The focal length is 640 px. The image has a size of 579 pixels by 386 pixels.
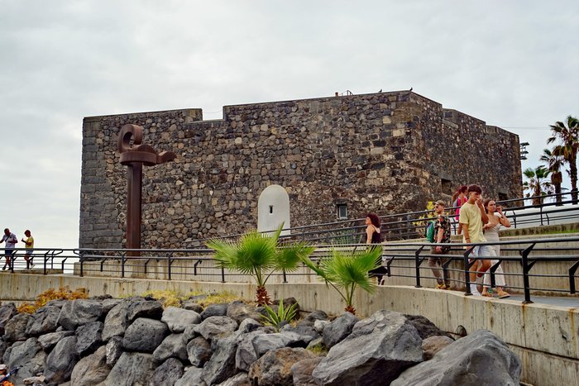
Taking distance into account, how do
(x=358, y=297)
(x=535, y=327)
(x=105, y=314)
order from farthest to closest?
(x=105, y=314) > (x=358, y=297) > (x=535, y=327)

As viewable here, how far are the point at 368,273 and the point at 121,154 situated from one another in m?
10.5

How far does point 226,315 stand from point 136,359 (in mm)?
2007

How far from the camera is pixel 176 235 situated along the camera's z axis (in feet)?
79.9

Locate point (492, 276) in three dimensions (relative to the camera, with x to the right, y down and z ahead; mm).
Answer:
(2537, 1044, 8055)

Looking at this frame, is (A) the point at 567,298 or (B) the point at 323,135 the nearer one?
(A) the point at 567,298

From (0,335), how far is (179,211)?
30.2 ft

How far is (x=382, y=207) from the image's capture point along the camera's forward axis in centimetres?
2233

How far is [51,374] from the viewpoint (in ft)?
45.9

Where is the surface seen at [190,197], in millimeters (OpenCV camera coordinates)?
(-3735, 188, 24359)

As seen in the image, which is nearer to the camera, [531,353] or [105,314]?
[531,353]

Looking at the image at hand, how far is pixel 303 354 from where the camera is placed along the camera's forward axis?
924 centimetres

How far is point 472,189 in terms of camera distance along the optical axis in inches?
386

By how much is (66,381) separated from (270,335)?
6333 mm

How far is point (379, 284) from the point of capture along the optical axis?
11.8 m

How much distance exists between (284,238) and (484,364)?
15.6m

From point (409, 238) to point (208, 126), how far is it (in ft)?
28.6

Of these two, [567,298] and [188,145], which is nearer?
[567,298]

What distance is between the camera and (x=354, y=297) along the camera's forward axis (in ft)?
38.0

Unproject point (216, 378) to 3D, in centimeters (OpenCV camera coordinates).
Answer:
(-118, 300, 1038)

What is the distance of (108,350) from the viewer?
1329 cm

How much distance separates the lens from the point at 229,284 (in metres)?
14.2

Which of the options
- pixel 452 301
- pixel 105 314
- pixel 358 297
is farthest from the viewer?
pixel 105 314
